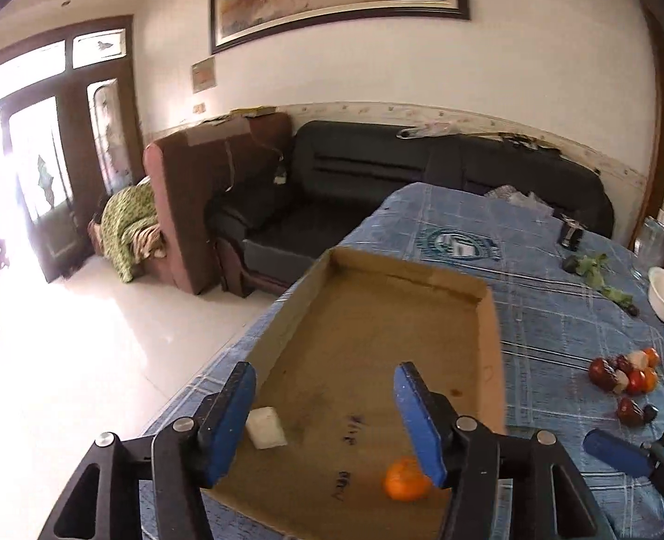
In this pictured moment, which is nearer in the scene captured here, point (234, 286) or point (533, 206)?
point (533, 206)

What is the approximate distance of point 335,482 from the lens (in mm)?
161

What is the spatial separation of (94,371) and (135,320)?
0.416m

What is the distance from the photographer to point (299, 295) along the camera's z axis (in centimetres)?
29.2

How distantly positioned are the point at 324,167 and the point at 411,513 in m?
1.590

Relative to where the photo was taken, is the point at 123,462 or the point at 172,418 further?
the point at 172,418

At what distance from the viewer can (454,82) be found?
1222 mm

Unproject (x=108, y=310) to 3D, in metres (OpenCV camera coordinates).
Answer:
(-1.478, 0.238, 1.458)

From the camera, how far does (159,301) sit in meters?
1.525

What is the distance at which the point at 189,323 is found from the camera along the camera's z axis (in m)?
1.374

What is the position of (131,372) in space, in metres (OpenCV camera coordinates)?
(-0.978, 0.480, 1.076)

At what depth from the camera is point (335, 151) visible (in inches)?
59.18

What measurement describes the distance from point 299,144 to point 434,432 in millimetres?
1729

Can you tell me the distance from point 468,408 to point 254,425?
0.585 feet

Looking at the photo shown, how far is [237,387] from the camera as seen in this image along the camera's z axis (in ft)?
0.318

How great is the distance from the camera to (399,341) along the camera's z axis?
10.88 inches

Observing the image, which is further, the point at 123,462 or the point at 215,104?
the point at 215,104
